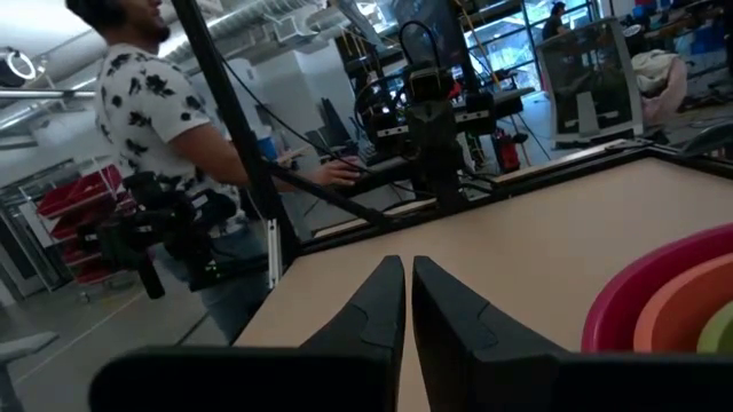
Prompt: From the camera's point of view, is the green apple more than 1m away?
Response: This image doesn't seem to have a green apple in it.

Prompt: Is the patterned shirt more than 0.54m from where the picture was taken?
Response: yes

